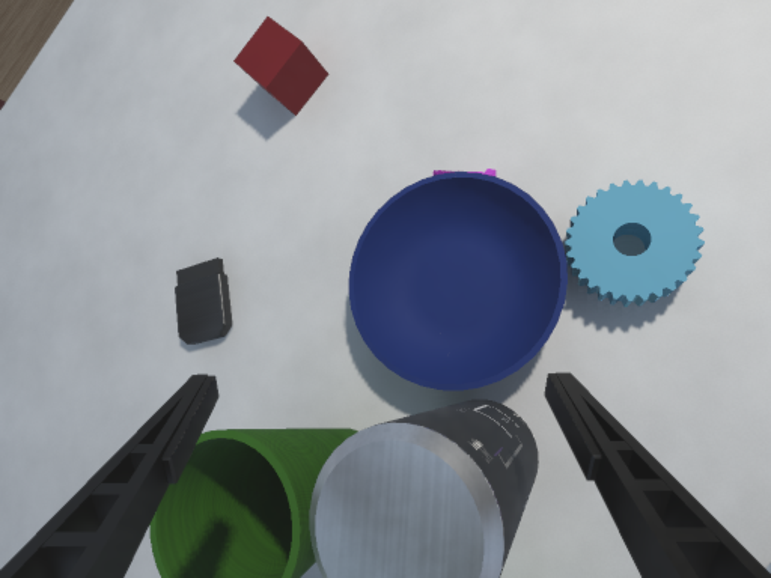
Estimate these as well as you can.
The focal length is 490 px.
Q1. left or right to line up w/ the block at x=282, y=65?
A1. Left.

Q2. Left of the end effector or right of it, where's the bowl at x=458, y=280?
A2. Right.

Q3. Gripper needs to face the gear. What's the shift across and up/down? Answer in centimetres. Roughly is fine.
A3. Right: 12 cm, then up: 2 cm.

Q4. Report the distance the gear lies ahead of the fingertips along the gripper's heading. Answer in centimetres. Roughly is fine.
A4. 10 cm.

Q5. how much do i slide the jaws over and up or down so they're lined up on the cup
Answer in centimetres. Roughly is fine.
A5. Left: 6 cm, then down: 10 cm.

Q6. How much up or down, in tool terms, separates the jaws' aim from the block at x=282, y=65? Answer in centimetres. Roughly is fine.
A6. Up: 8 cm.

Q7. fingertips—the plug distance? Answer in centimetres. Roughly is fine.
A7. 21 cm.

Q8. How far to the left or right of where the gripper is pointing is the can? Answer in centimetres. Roughly is fine.
A8. Right: 1 cm.

